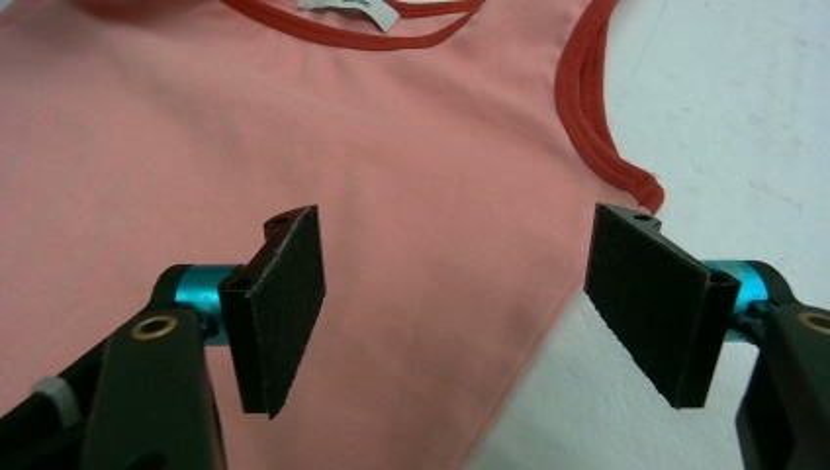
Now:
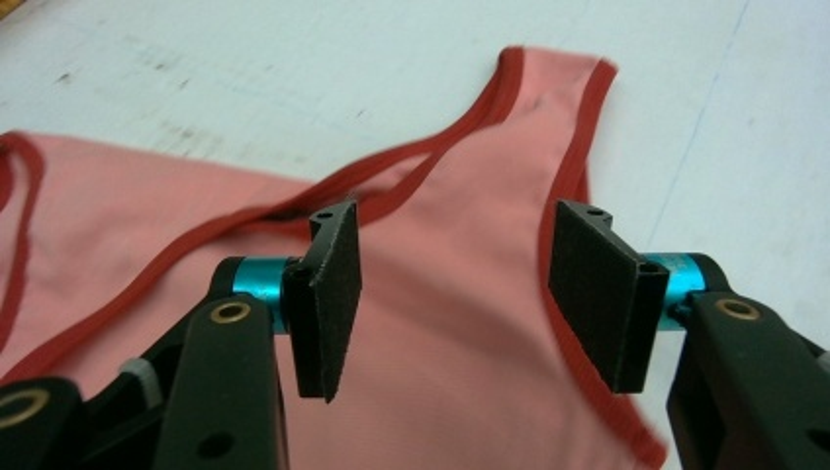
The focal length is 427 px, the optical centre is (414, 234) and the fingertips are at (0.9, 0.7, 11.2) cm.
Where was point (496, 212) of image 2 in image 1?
[522, 48]
